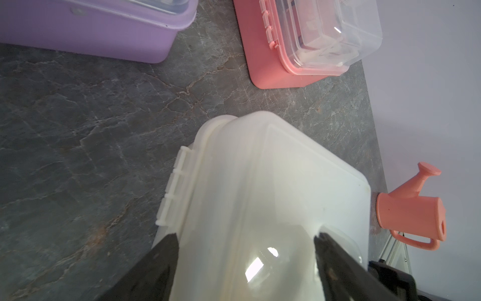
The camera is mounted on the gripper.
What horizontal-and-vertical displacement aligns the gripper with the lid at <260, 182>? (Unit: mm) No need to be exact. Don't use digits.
nine millimetres right, thirty-four millimetres up
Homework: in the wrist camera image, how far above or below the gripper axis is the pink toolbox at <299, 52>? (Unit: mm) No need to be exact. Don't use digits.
ninety-two millimetres up
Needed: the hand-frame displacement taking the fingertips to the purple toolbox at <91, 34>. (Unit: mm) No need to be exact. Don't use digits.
one hundred nine millimetres left, one hundred two millimetres up, eighty-one millimetres forward
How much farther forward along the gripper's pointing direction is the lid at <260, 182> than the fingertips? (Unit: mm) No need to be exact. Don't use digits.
eight millimetres
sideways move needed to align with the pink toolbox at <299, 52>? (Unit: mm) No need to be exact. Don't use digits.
sixty-five millimetres right
